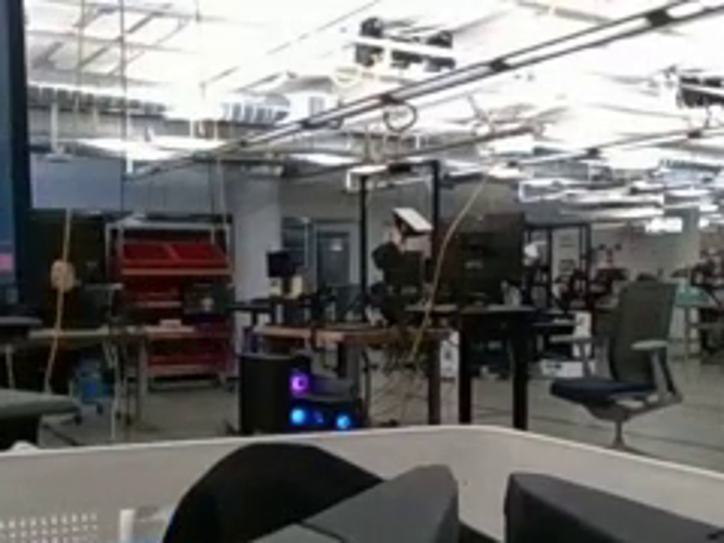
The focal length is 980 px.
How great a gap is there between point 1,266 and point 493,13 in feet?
16.782

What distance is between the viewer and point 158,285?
5.417 m

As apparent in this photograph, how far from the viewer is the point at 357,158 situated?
19.443ft

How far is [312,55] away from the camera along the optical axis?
5.797 meters

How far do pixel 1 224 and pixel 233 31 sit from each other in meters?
4.784

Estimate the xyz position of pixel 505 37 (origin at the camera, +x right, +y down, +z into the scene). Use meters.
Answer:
(0.852, -1.376, 5.904)

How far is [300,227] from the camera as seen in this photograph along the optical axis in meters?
5.759

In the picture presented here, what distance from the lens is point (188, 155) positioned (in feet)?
18.667

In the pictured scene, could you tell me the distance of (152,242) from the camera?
5.414 metres

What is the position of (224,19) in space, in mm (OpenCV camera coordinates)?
(-761, -1392, 5591)

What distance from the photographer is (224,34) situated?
5615 millimetres

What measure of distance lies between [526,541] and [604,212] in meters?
6.067

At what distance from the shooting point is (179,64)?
5.595 m

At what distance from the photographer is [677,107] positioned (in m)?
5.845

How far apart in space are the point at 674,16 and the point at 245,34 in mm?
2393

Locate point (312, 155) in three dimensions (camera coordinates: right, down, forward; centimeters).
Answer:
(-29.2, -67.7, 588.2)
